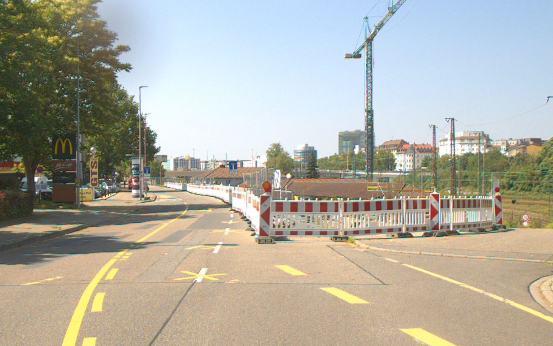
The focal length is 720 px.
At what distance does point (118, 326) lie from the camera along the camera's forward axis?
24.8 ft

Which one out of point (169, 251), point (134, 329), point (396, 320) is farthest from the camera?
point (169, 251)

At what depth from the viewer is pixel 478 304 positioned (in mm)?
9074

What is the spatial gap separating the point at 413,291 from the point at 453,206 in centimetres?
1249

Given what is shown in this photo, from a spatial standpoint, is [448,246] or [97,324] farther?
[448,246]

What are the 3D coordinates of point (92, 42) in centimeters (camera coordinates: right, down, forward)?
(-1187, -799, 4623)

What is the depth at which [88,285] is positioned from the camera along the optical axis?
10727mm

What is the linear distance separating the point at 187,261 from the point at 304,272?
2816 mm

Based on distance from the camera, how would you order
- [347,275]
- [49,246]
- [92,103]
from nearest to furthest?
[347,275], [49,246], [92,103]

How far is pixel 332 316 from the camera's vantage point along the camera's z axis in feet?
26.8

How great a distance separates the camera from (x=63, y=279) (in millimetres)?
11663

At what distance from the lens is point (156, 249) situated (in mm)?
16854

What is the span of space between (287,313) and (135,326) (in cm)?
179

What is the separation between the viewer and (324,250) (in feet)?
54.4

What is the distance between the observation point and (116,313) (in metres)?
8.42

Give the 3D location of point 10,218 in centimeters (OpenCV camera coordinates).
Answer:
(-1068, 172, 2857)

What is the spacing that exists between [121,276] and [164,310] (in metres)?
3.60

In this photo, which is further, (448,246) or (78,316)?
(448,246)

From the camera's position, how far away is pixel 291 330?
741cm

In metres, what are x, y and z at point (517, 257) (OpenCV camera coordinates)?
(4.76, 1.58, 14.53)

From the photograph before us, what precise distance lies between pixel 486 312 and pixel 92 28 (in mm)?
40541

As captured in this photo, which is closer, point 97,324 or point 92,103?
point 97,324

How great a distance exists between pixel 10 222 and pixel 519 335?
2392 cm
